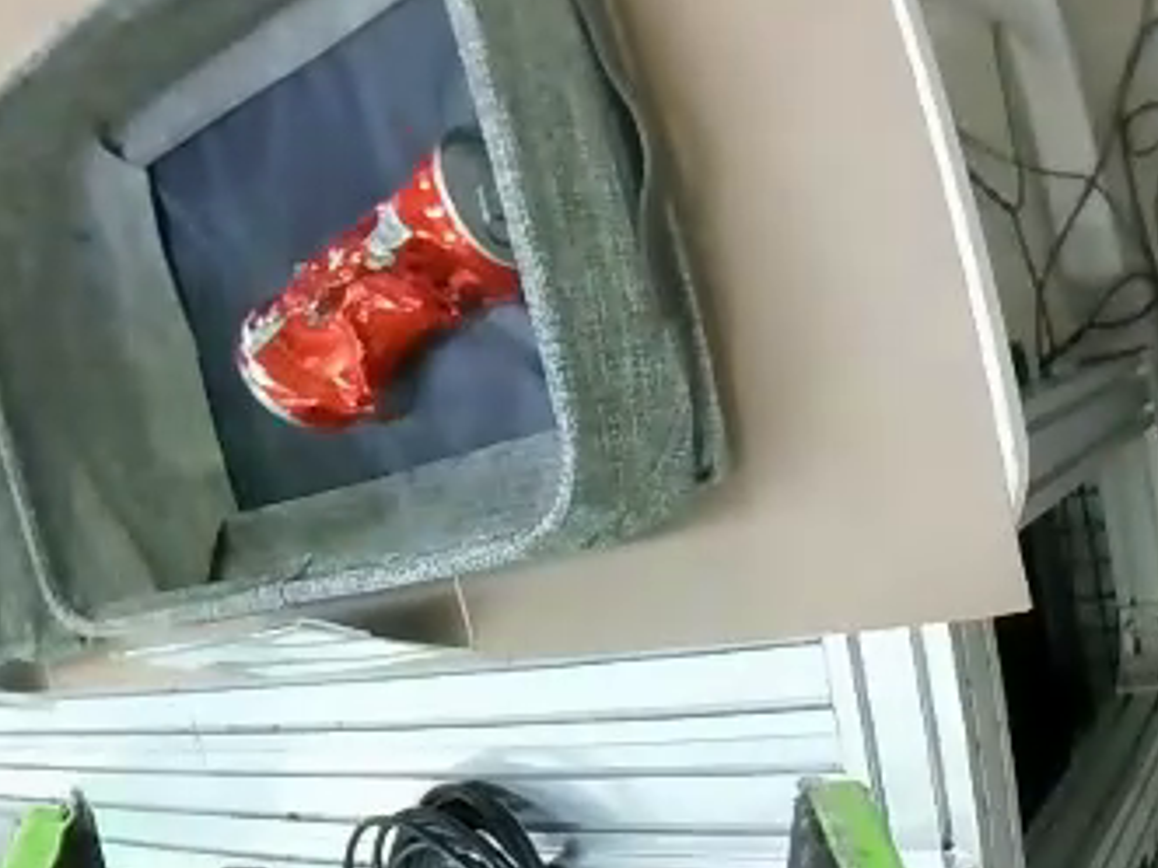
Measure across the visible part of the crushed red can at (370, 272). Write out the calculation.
Real size ≈ 4.6 cm
Edges: (339, 236), (429, 339)
Apparent size = √((429 − 339)² + (339 − 236)²) = 137 px
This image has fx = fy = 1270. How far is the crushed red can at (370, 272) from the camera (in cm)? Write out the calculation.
Distance = focal length × real size ÷ apparent size = 1270 × 4.6 ÷ 137 = 42.6 cm
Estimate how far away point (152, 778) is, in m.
0.909
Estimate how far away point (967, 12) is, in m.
1.017
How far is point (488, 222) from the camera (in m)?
0.377
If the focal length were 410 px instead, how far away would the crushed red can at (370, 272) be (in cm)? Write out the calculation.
Distance = focal length × real size ÷ apparent size = 410 × 4.6 ÷ 137 = 13.8 cm
